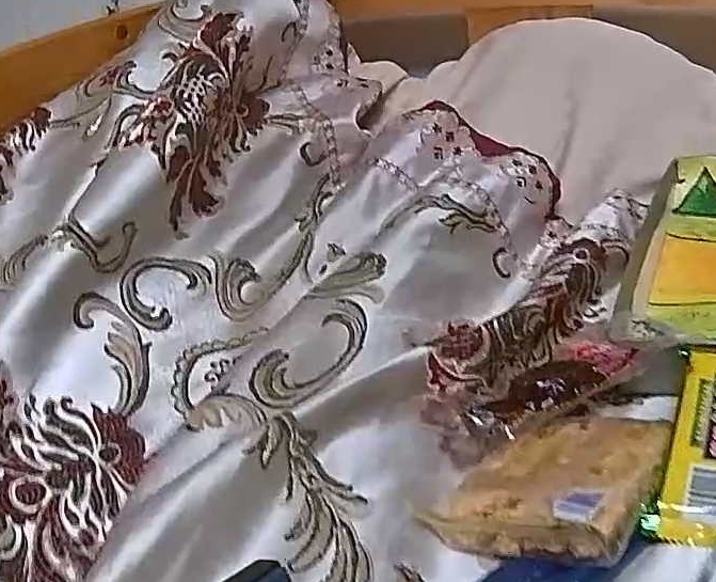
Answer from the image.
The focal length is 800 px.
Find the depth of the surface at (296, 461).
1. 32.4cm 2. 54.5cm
1

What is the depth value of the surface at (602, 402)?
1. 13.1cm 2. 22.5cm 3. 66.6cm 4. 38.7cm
4

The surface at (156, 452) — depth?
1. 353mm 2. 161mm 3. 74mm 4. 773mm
1

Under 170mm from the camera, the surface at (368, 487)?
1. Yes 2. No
2

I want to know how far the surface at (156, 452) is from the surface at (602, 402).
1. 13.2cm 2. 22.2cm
2

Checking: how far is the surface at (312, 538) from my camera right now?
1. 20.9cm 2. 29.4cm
2

